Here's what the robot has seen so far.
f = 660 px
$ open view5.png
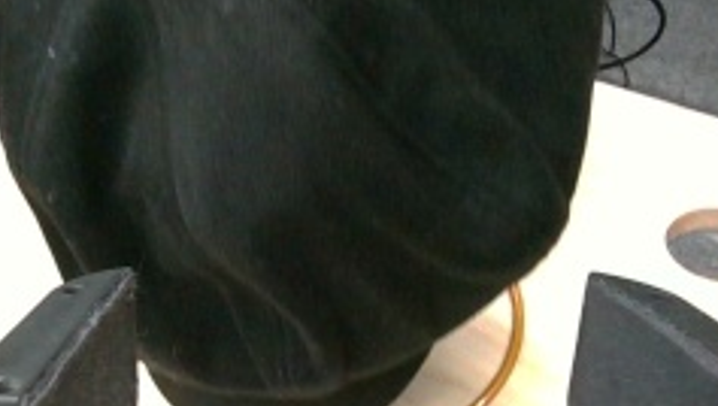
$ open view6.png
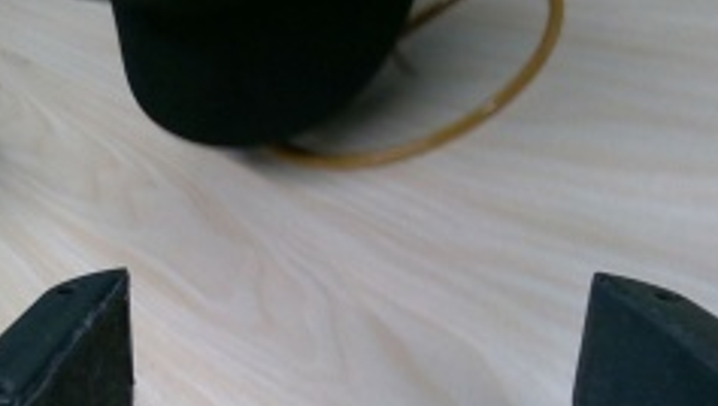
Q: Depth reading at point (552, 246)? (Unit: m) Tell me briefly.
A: The scene depth at point (552, 246) is 0.228m.
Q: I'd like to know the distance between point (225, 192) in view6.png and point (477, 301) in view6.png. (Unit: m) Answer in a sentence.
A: distance from point (225, 192) in view6.png to point (477, 301) in view6.png is roughly 0.132m
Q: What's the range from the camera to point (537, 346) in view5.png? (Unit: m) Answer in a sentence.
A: Looking through the camera, point (537, 346) in view5.png is about 0.329m away.
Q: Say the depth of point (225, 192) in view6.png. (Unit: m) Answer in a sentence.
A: Point (225, 192) in view6.png has a depth from the camera of 0.300m.
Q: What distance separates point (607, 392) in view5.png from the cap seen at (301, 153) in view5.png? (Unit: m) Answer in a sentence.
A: Point (607, 392) in view5.png and the cap seen at (301, 153) in view5.png sit about 0.085m from each other.
